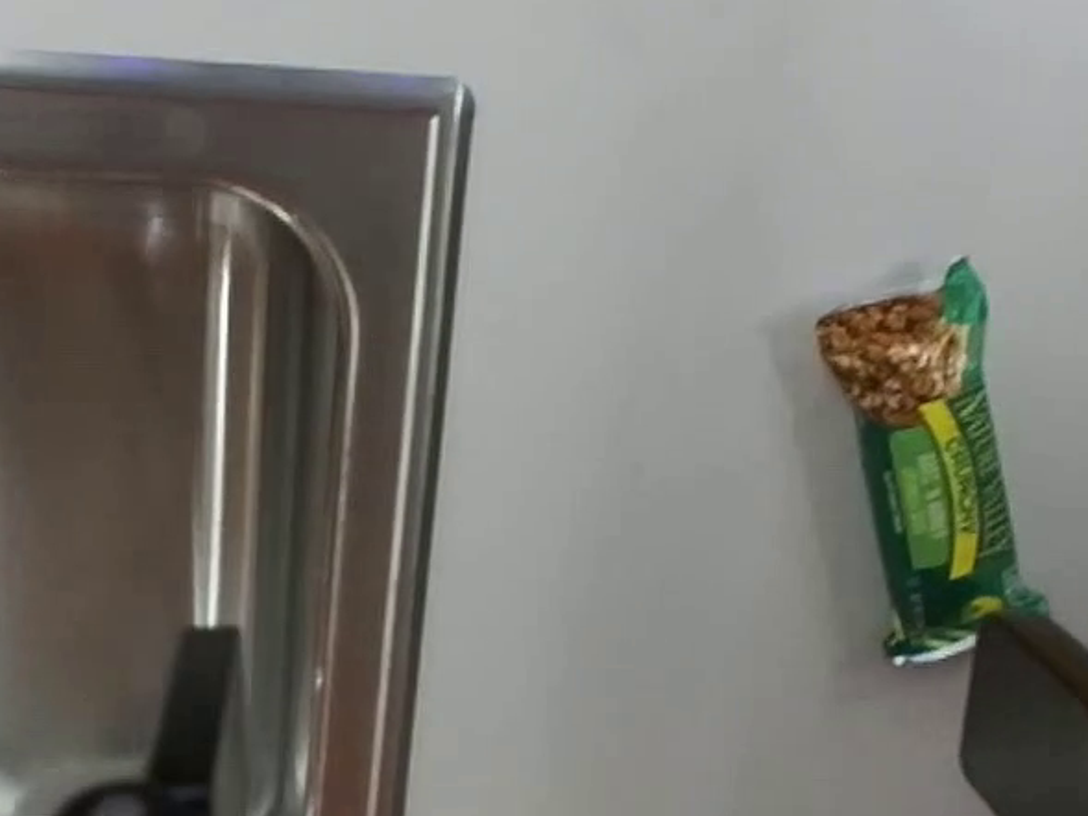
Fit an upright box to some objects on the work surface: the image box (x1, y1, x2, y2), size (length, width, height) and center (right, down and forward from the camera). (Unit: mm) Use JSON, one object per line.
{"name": "green granola bar", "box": [816, 258, 1046, 665], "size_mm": [130, 52, 28], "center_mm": [128, 23, 477]}

